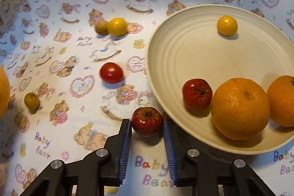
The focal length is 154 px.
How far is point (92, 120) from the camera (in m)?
0.15
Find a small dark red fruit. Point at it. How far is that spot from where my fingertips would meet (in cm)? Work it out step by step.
Where the fingertips would meet: at (148, 126), depth ≈ 12.9 cm
Small dark red fruit: at (147, 121), depth ≈ 11.7 cm
Ahead = object depth − fingertip depth = 11.7 − 12.9 = -1.2 cm
Right of the fingertips ≈ -0.1 cm
Down from the fingertips ≈ -0.8 cm
Distance = √(ahead² + right² + down²) = √((-1.2)² + (-0.1)² + (-0.8)²) = 1.4 cm
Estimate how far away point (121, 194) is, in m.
0.11
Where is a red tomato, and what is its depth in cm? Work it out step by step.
Location: (111, 73)
Opposite edges: (105, 62), (116, 83)
Size in pixels = √((116 − 105)² + (83 − 62)²) = 24 px
Actual size ≈ 2.5 cm
Depth = focal length × actual size / size in pixels = 154 × 2.5 / 24 = 16.0 cm
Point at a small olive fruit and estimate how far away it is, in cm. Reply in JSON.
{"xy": [32, 101], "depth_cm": 15.8}
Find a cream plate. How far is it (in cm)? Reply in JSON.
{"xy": [187, 47], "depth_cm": 17.5}
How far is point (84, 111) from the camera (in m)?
0.16
